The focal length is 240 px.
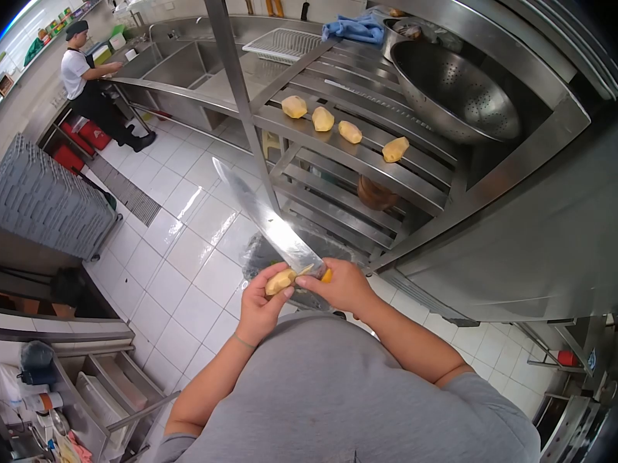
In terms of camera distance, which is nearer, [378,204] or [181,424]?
[181,424]

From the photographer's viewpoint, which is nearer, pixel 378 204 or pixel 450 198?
pixel 450 198

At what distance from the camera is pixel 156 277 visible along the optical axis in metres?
1.329

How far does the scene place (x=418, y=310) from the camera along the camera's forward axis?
120.4 cm

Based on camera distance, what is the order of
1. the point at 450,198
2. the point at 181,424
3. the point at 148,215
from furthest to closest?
the point at 148,215 > the point at 450,198 > the point at 181,424

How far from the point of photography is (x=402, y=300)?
121.5 centimetres

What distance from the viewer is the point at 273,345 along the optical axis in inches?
14.06

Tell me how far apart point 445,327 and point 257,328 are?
128.4cm

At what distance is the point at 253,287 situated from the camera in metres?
0.400

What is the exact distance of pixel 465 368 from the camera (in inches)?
12.28

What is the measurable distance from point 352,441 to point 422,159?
46.8 cm

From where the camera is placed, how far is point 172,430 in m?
0.245

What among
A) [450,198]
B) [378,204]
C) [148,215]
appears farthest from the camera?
[148,215]

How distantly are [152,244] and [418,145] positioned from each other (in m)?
1.633

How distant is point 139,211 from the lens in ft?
4.731

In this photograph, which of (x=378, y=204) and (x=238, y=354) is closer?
(x=238, y=354)

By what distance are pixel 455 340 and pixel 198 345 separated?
157.8cm

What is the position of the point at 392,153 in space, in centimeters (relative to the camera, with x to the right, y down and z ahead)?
(14.7, -14.0, 38.8)

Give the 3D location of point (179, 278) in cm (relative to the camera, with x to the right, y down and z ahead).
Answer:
(-82.5, 28.9, 132.6)

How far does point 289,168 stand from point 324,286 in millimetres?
467

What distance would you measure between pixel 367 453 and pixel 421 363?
8.61 inches

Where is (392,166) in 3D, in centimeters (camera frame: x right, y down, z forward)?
(15.4, -12.2, 40.9)

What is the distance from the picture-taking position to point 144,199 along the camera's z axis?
145.2 cm
